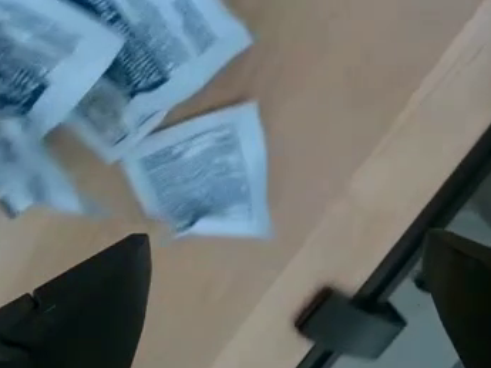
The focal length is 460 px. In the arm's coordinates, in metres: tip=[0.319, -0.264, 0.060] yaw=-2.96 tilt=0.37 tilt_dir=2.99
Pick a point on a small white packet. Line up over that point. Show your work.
Small white packet: pixel (195, 168)
Where the gripper would land: (219, 158)
Offset right in the picture ≈ -0.009 m
Offset up in the picture ≈ -0.002 m
Picture right, in the arm's axes = (cos(yaw), sin(yaw)) = (cos(-2.96), sin(-2.96)) = (-0.984, -0.181)
Picture up, in the arm's axes = (-sin(yaw), cos(yaw)) = (0.181, -0.984)
Move = offset right × picture right + offset up × picture up = -0.009 × (-0.984, -0.181) + (-0.002) × (0.181, -0.984) = (0.008, 0.004) m
New position = tip + move = (0.319, -0.264) + (0.008, 0.004) = (0.327, -0.260) m
Distance to move = √(0.008² + 0.004²) = 0.009 m
Lined up already (within 0.02 m)? 0.009 < 0.02, so yes
